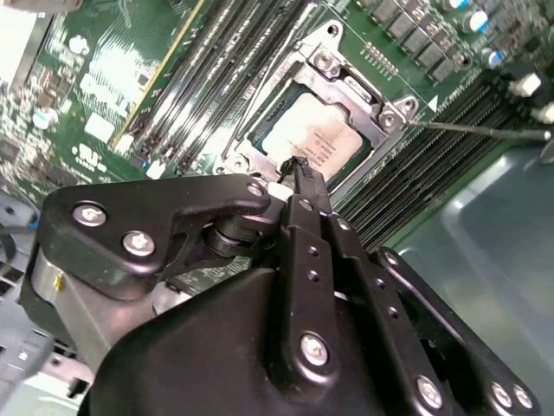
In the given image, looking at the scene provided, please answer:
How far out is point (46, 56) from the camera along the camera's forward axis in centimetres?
17.2

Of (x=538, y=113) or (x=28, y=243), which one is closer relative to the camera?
(x=538, y=113)

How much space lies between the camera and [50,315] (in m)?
0.08

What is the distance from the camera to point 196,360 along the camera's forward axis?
2.39 inches

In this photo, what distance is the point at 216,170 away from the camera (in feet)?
0.67

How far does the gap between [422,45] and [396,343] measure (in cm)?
14.8

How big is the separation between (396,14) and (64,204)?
16.0 centimetres

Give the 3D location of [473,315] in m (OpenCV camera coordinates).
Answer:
(0.092, 0.051, 0.158)

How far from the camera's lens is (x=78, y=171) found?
20.3 centimetres

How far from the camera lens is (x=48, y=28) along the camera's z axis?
0.17 m

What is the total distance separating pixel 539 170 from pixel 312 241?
15.0 cm

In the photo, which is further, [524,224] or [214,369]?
[524,224]

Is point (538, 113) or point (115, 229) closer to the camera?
point (115, 229)

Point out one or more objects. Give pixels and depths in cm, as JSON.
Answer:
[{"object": "cpu", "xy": [318, 139], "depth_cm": 18.5}]

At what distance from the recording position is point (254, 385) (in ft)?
0.20

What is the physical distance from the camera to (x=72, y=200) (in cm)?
7.4

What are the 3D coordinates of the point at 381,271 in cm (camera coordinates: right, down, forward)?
(3.2, 2.0, 10.5)

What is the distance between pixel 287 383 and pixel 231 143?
0.15 m
